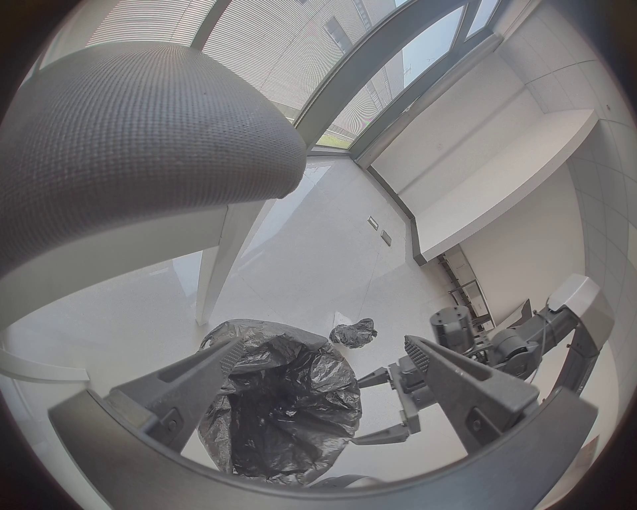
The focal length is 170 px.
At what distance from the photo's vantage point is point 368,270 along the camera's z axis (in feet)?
3.100

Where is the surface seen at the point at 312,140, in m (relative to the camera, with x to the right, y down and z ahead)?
(-0.041, -0.704, 0.911)

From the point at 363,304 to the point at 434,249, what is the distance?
1.167 meters

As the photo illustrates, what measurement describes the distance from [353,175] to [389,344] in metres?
1.678

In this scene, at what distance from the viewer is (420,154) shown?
6.434 ft

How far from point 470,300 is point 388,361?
2.562 m

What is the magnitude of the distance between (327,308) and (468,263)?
261.9 centimetres

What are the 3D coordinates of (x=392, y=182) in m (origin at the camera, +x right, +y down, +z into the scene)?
(1.104, -1.130, 2.336)

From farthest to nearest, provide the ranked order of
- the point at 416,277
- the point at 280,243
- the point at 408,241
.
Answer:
the point at 408,241 → the point at 416,277 → the point at 280,243

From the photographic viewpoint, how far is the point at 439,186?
205.8cm

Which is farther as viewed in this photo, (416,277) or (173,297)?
(416,277)

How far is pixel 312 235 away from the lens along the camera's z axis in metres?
0.801

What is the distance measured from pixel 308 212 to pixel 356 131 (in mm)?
1642

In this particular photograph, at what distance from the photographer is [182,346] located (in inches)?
11.83

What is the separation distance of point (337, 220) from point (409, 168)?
1.952m

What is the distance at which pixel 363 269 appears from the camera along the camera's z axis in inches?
36.14

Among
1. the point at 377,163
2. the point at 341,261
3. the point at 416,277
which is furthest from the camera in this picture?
the point at 377,163

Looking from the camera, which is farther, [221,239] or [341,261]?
[341,261]

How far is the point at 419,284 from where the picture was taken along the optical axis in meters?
1.350

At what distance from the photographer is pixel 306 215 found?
2.779ft

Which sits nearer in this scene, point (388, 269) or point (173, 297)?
point (173, 297)

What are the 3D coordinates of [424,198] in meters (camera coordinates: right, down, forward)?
(1.585, -0.878, 2.250)

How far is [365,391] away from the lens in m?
0.550
